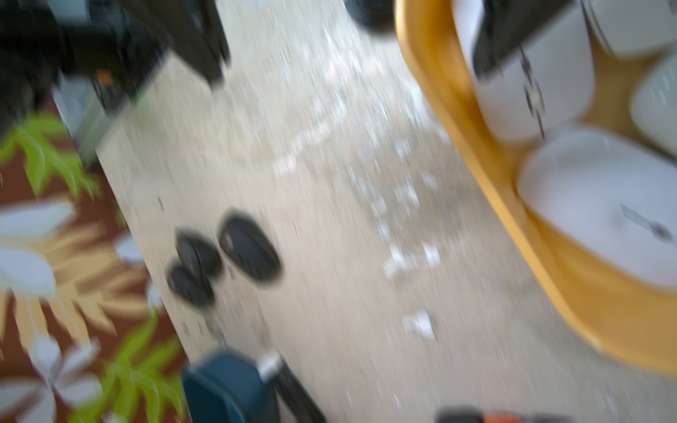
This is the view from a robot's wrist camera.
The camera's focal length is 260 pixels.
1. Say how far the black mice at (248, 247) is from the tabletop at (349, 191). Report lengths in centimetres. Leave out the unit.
15.0
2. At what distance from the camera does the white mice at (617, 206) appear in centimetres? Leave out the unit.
14.1
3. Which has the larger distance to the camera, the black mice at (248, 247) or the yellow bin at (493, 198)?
black mice
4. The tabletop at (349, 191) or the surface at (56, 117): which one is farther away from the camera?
surface at (56, 117)
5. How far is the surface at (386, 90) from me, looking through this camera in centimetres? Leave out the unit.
21.6
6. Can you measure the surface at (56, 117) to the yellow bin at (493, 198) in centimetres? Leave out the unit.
80.4
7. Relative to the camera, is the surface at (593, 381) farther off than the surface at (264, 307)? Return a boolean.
False
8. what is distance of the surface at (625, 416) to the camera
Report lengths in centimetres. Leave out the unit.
19.1
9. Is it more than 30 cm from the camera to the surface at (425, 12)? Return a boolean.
False
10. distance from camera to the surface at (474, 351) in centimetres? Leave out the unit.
23.7
